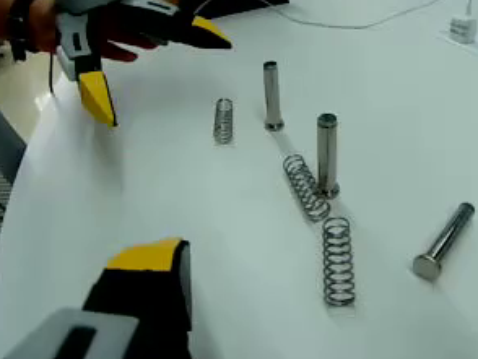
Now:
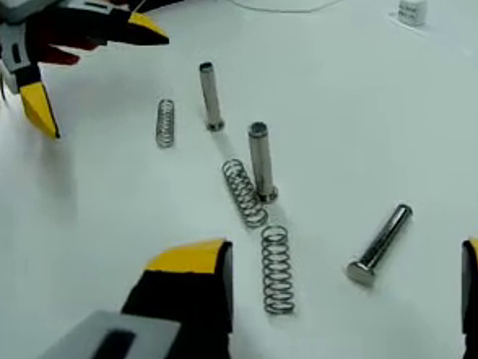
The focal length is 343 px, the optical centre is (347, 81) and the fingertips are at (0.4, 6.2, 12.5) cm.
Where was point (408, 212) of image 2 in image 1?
[471, 210]
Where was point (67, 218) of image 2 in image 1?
[114, 206]
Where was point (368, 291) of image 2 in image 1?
[430, 284]
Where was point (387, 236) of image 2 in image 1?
[453, 232]
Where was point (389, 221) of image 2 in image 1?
[453, 218]
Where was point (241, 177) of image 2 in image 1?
[303, 172]
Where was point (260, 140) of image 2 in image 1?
[329, 132]
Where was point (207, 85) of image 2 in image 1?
[269, 84]
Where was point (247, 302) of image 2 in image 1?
[304, 293]
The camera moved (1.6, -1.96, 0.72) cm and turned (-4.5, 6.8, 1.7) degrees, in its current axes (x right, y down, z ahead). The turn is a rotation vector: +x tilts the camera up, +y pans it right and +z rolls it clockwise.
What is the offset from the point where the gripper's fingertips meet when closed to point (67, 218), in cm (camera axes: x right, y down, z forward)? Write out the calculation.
Same point in image 1: (114, 206)
Lens distortion: too large to triangulate
Depth by eye ≈ 16.5 cm
Right of the camera ≈ -19.6 cm
Down from the camera ≈ 9.6 cm
Offset = (right, down, depth) - fingertips = (-19.6, 9.6, 16.5) - (0.4, 6.2, 12.5) = (-20.0, 3.4, 4.0) cm
Between the fingers? no
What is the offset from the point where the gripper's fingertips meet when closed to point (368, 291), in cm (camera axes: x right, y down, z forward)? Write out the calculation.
Same point in image 1: (430, 284)
Lens distortion: large, but it has little effect on this depth
With the camera's turn undone = (430, 284) rotated by (4.5, -6.8, -1.7) degrees = (391, 244)
Disparity in y = 244 - 291 = -47 px
Pixels from centre = 244 - 81 = 163 px
Depth = (focal length * move down - pixels from centre * move ahead) / disparity = (343 * (-1.96) - 163 * 0.72) / (-47) = (-672.28 - 117.36) / (-47) = -789.64 / (-47) = 16.8 cm
Right of the camera ≈ 1.2 cm
Down from the camera ≈ 11.9 cm
Offset = (right, down, depth) - fingertips = (1.2, 11.9, 16.8) - (0.4, 6.2, 12.5) = (0.8, 5.7, 4.3) cm
Between the fingers? no
